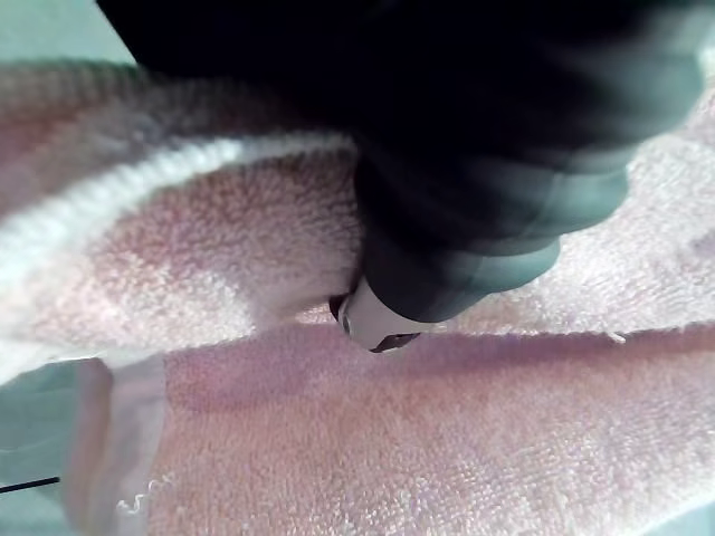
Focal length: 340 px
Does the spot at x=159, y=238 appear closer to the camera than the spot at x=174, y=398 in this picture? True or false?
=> true
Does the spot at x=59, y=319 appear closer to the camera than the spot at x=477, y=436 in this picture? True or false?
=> true
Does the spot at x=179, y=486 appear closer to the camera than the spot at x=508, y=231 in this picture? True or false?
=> false
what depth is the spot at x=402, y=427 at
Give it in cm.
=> ~14.1cm
